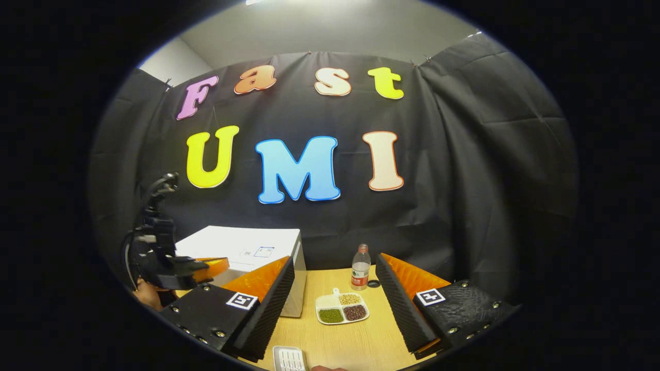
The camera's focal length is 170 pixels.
Operator: How far from the camera would you say the point at (250, 298) is? Measure in cm. Roughly is fine. Leave out the unit.
Robot: 6
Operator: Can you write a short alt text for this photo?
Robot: Fisheye view of two gripper jaws over a wooden table, with colourful letters on a black curtain behind it.
Operator: Taking the point at (315, 296) as the closer one, how much farther is the point at (309, 68)? Measure in cm. Roughly is fine. Leave out the unit.
Robot: 21
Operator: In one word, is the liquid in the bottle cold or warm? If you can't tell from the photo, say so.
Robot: Unknown
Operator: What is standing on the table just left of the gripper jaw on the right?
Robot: It's a clear plastic bottle with a red label.
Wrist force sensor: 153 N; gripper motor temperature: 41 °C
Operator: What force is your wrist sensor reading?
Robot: My wrist force sensor is reading 153 N.
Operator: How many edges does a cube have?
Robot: A cube has 12 edges.
Operator: Give me the depth of the point at (276, 237). Measure in cm. Roughly is fine. Leave out the unit.
Robot: 49
Operator: Measure how far the point at (235, 109) and the point at (276, 237) are from each other. Measure in cm. Roughly is fine. Leave out the unit.
Robot: 67
